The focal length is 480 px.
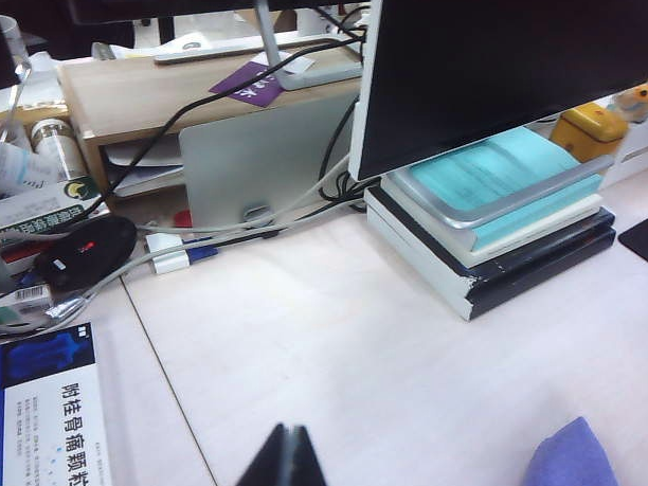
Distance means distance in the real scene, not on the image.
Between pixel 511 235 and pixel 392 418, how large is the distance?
264mm

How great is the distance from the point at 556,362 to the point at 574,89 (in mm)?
326

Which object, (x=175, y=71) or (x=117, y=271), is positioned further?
(x=175, y=71)

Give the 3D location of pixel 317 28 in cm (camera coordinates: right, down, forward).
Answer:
(-1.2, -37.6, 84.3)

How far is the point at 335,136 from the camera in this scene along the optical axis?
0.628 meters

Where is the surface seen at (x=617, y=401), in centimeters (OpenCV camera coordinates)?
(31.0, 16.8, 50.2)

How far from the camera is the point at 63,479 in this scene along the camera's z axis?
15.30 inches

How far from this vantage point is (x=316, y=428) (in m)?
0.458

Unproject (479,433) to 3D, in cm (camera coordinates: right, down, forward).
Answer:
(15.0, 18.5, 46.5)

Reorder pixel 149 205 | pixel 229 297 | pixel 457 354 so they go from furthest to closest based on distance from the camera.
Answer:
pixel 149 205 → pixel 229 297 → pixel 457 354

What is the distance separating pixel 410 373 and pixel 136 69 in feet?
1.789

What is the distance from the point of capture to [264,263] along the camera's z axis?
61.2 cm

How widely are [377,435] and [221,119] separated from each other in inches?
15.95

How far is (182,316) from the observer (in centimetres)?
54.3

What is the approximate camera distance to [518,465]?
44.5 centimetres

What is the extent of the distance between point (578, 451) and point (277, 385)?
27.5cm

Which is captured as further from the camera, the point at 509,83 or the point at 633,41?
the point at 633,41

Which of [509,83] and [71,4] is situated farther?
[71,4]

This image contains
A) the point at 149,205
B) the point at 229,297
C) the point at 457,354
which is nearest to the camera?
the point at 457,354

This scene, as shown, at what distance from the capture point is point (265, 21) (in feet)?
2.148

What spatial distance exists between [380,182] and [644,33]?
1.243ft

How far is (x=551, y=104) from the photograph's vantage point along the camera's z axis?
566mm

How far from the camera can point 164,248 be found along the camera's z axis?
59.3 cm
